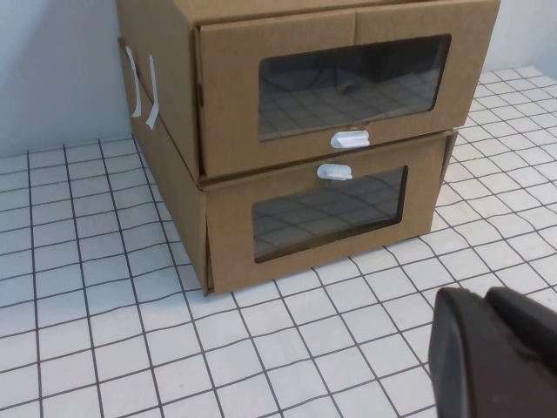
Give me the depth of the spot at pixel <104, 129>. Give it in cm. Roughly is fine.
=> Around 76cm.
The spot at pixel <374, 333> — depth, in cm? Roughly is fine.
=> About 52cm from the camera.
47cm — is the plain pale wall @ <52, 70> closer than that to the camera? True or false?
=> False
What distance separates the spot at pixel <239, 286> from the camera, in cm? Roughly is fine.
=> 55cm or so.
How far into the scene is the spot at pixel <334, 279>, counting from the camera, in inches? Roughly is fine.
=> About 22in from the camera.
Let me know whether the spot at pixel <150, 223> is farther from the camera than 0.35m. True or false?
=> True
